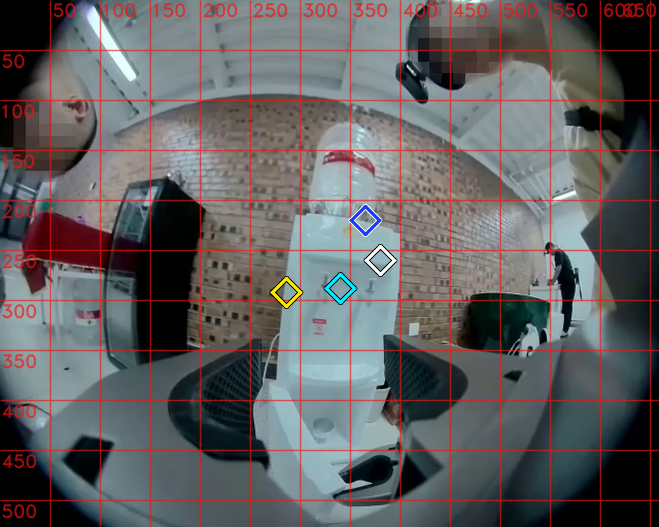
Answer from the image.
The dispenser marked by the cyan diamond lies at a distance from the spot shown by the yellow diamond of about 13.1 cm.
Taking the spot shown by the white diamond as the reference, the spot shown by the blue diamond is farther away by 12.1 cm.
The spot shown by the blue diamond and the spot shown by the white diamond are 18.5 cm apart.
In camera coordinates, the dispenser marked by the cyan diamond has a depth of 38.3 cm.
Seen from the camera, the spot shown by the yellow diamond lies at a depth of 34.7 cm.
